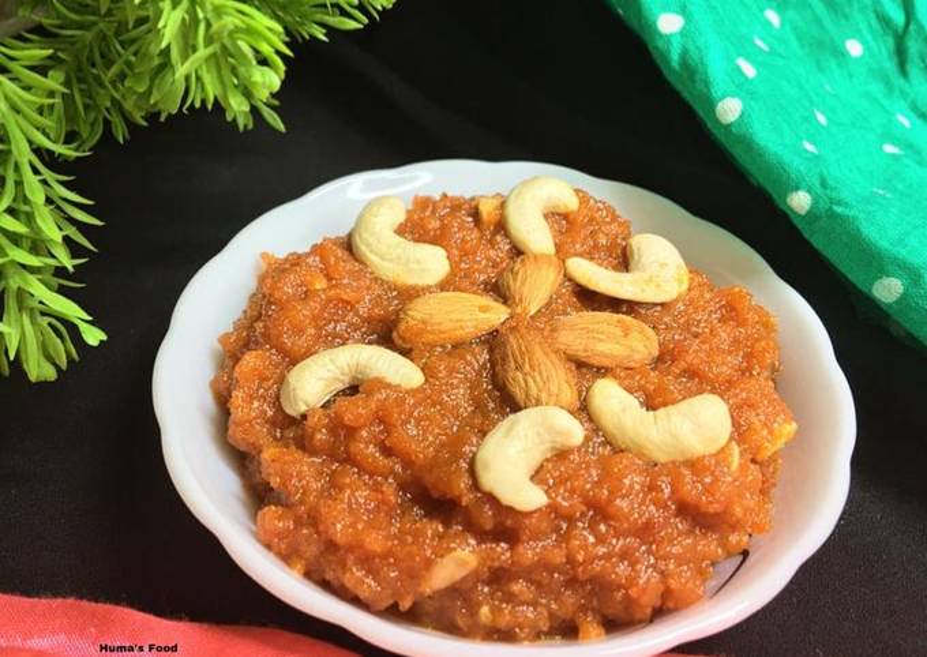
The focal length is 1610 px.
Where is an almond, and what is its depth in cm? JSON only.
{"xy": [447, 319], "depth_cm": 32.2}
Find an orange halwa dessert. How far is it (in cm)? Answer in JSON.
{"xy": [503, 420], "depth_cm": 30.7}
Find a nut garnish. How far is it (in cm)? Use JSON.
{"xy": [659, 424], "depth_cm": 30.5}
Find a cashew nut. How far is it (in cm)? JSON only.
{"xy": [344, 375], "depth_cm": 31.3}
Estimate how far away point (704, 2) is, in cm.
37.0
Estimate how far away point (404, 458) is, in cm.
30.3
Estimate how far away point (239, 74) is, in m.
0.289
